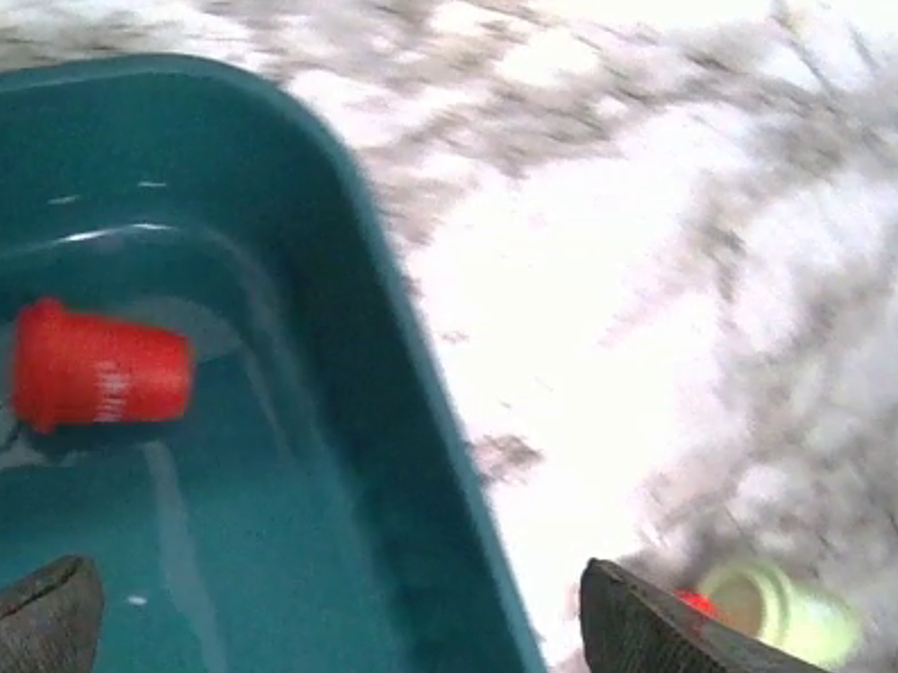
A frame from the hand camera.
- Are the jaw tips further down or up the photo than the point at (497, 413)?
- down
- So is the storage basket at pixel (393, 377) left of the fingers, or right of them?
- right
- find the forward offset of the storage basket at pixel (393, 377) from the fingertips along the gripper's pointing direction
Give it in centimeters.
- roughly 8.1 cm
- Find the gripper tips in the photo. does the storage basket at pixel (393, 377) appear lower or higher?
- higher
